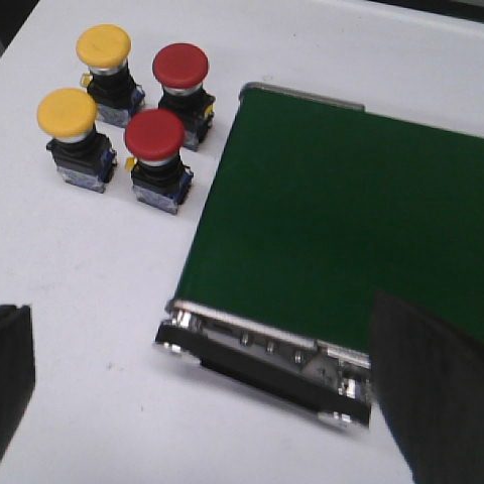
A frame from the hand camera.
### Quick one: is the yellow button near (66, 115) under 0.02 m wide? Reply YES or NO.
NO.

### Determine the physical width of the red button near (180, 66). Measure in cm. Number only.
3.6

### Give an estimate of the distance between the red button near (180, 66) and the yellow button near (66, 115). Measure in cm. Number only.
8.3

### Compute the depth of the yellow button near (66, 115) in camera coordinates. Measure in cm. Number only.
31.5

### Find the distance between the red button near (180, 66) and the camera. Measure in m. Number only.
0.331

